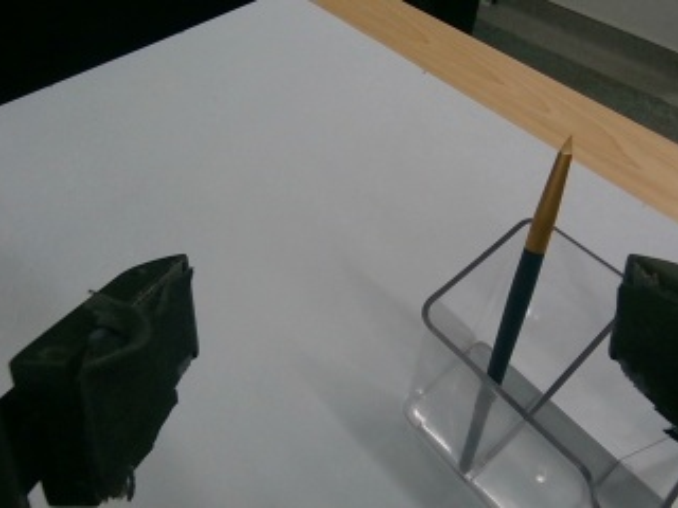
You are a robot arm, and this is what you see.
Camera distance of the orange-tan tapered cap located at (549, 206), in inches?
Answer: approx. 5.7 inches
How far does the table located at (655, 178) lie from the point of view of this shot, in inches?
Answer: approx. 13.1 inches
Figure out the depth difference between the surface at (596, 113) and the closer surface at (583, 430)
I need it in inches.
Answer: approx. 6.5 inches
Compute the depth of the surface at (522, 170) in camera coordinates. I need it in inches.
Answer: approx. 12.4 inches
the surface at (289, 170) vs the surface at (522, 441), which is further away
Answer: the surface at (289, 170)
Let me know the depth of the surface at (58, 284). I need it in inches.
Answer: approx. 11.0 inches
What depth does the camera see the surface at (380, 221) at, in inches?
Answer: approx. 11.6 inches
